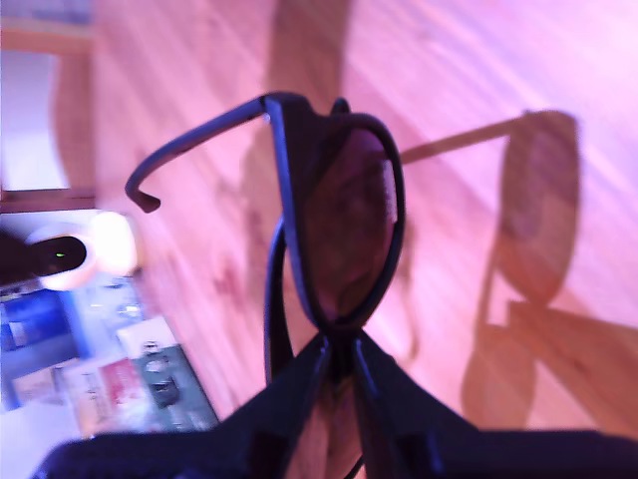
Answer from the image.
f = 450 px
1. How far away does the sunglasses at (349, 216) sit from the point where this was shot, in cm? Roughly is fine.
12cm
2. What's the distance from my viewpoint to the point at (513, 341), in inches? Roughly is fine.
7in
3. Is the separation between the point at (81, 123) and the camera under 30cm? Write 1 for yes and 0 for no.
0
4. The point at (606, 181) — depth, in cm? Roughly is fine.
13cm
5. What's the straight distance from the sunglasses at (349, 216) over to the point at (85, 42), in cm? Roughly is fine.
60cm
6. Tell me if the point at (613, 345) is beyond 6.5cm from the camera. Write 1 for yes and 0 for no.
1
